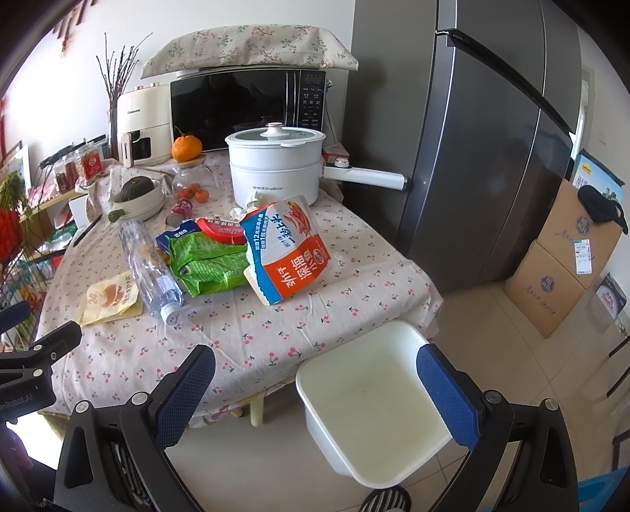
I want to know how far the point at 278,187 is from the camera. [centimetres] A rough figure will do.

49 centimetres

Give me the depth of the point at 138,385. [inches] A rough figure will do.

9 inches

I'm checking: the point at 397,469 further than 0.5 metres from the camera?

no

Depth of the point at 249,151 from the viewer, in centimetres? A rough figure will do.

43 centimetres

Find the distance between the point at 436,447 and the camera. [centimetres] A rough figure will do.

24 centimetres

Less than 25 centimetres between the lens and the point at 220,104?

no

